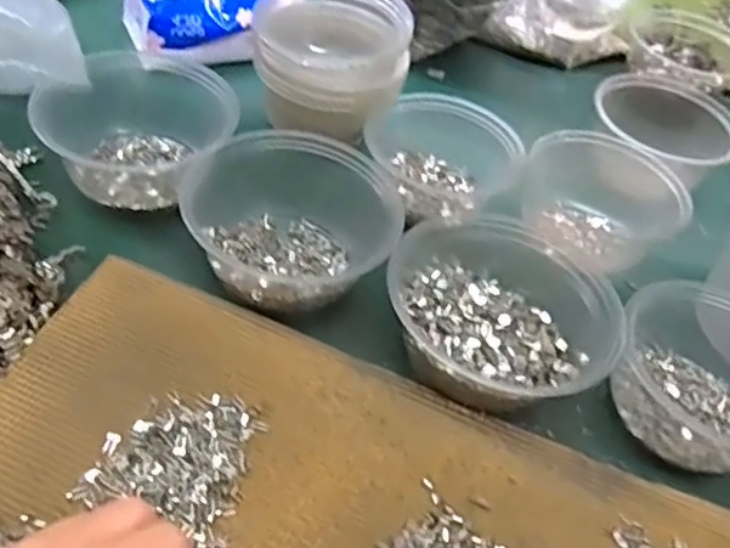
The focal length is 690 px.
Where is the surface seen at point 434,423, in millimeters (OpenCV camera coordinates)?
(39, 86, 400)

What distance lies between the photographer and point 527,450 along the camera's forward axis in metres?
0.401

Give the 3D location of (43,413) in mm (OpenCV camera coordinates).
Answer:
(-172, 75, 355)

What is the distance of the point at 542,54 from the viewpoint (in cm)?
70.6

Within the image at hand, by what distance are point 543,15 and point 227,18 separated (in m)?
0.327

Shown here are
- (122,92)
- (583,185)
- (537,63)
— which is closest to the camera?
(122,92)

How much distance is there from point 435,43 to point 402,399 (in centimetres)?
39.1

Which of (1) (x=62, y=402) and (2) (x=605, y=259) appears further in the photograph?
(2) (x=605, y=259)

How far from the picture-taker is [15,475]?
0.329 m

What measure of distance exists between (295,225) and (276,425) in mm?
164

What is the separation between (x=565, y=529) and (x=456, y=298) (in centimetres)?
14.0

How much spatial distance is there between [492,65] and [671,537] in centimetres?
49.9

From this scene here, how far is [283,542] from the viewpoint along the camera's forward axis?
33.3 cm

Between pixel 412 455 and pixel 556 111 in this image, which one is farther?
pixel 556 111

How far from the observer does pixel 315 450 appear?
0.373 meters

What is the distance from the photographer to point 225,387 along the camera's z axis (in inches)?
15.23

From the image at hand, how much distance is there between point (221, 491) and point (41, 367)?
0.125 meters

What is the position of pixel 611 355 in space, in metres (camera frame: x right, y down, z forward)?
(0.136, 0.045, 0.398)

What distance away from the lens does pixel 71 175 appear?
0.452 metres

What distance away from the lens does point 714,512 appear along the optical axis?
0.397m

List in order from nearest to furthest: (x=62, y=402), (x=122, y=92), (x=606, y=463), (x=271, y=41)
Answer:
(x=62, y=402), (x=606, y=463), (x=271, y=41), (x=122, y=92)

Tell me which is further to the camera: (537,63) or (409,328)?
(537,63)

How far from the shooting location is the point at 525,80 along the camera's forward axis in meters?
0.729
